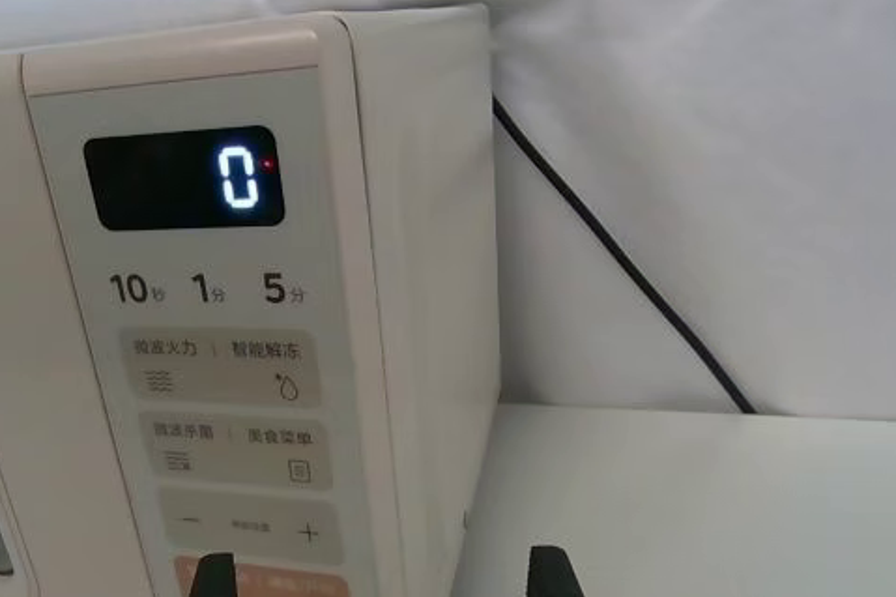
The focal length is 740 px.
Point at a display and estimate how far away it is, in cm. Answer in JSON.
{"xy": [184, 180], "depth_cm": 18.2}
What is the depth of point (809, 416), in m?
0.455
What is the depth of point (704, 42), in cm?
38.6
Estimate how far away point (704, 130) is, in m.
0.404
